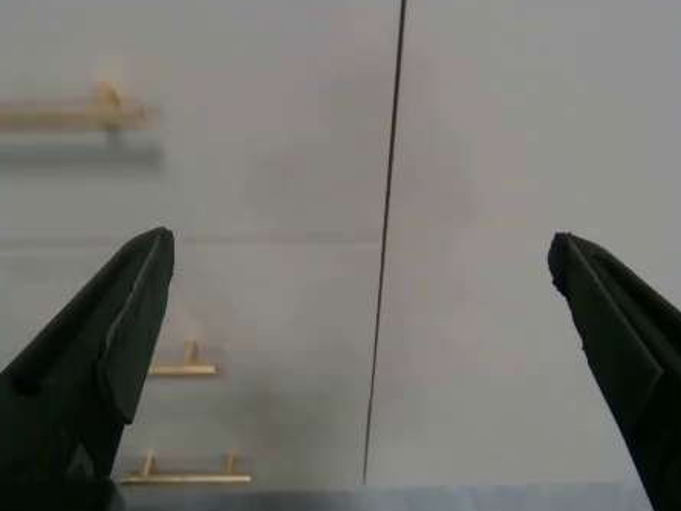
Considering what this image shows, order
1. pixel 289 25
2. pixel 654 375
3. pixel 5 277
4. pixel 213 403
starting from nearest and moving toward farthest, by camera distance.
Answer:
1. pixel 654 375
2. pixel 289 25
3. pixel 5 277
4. pixel 213 403

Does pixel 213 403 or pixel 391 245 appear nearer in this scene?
pixel 391 245

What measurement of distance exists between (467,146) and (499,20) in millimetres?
79

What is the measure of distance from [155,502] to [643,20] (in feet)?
2.67

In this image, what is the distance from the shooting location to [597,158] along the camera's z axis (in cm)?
33.3

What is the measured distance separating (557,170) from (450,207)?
7.4cm

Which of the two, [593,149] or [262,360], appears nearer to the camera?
[593,149]

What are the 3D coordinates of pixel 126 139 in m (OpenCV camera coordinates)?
(-0.128, -0.069, 0.295)

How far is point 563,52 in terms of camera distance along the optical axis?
0.904 ft

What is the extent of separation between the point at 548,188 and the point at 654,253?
0.13 m

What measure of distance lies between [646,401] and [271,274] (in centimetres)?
32.1

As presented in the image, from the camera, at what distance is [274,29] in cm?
25.6

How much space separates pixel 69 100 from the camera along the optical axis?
0.899ft

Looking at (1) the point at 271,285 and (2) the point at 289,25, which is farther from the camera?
(1) the point at 271,285

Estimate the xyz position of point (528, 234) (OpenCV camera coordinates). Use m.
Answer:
(0.143, -0.016, 0.383)

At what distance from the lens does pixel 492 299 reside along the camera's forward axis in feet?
1.44

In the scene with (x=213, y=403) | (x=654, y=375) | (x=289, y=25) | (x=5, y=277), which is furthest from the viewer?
(x=213, y=403)

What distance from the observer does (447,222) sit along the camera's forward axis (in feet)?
1.21

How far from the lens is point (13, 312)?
0.40 metres

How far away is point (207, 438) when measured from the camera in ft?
1.94

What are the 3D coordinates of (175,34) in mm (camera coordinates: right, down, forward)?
(-85, -113, 253)

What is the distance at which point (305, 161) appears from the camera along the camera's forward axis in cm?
31.9

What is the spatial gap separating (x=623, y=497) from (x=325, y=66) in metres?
0.79
